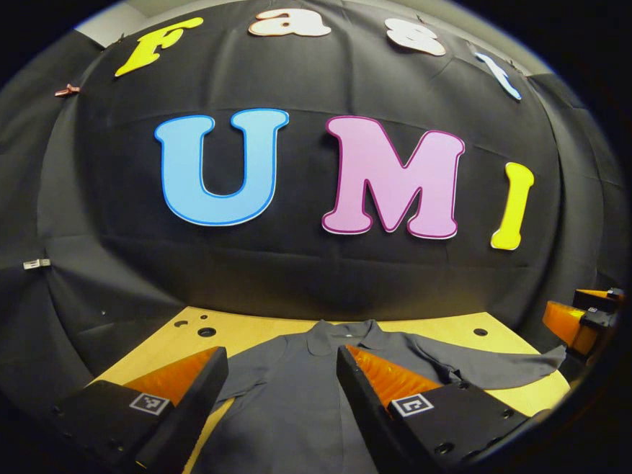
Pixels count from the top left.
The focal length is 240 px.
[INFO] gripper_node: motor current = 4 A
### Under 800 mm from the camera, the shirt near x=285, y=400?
Yep.

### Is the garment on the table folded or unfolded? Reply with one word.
Unfolded

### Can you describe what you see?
A dark grey collared shirt lies on a light wooden table between orange and black gripper fingers, with colourful letters spelling "Fast UMI" on a black backdrop behind it.

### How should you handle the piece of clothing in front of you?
Grip the fabric gently, without yanking.

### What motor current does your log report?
The log reports a motor current of 4 A.

